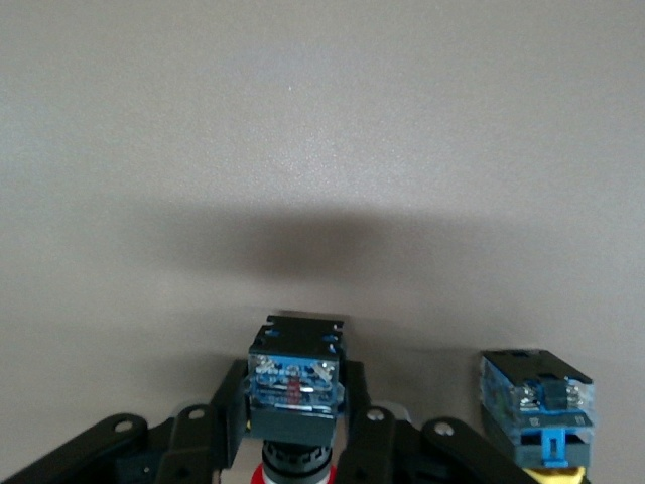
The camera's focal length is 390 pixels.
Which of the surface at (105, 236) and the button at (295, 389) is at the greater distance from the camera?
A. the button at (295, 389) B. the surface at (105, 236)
B
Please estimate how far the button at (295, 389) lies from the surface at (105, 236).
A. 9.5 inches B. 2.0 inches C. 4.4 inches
C
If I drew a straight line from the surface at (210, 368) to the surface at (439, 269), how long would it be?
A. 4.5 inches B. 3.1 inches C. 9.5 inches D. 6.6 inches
A
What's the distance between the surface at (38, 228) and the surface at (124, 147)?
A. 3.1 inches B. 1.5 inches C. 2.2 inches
C
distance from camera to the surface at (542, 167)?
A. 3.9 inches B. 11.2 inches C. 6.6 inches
C
